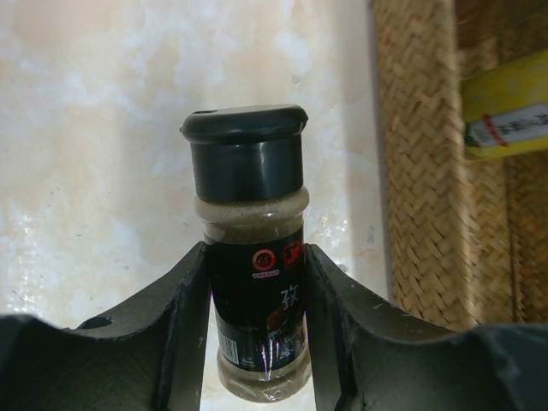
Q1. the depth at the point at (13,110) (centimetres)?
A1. 17.4 cm.

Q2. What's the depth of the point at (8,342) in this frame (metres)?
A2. 0.031 m.

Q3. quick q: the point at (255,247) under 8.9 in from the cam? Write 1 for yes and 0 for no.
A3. 1

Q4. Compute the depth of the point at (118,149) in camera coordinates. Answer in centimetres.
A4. 18.5 cm.

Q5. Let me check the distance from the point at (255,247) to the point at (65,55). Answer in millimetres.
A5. 147 mm.

